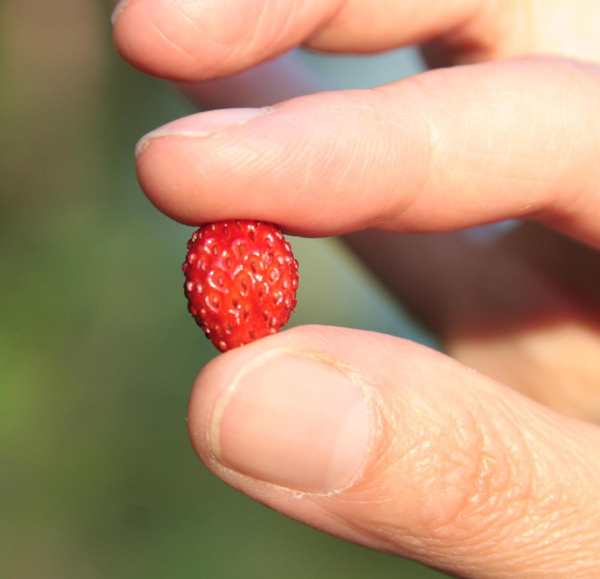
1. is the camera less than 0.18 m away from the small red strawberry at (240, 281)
yep
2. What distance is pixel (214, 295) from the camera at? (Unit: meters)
approx. 0.095 m
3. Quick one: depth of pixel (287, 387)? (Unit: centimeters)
approx. 9.2 cm
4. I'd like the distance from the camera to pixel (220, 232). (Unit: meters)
approx. 0.097 m
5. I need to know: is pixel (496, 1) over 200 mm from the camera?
nope
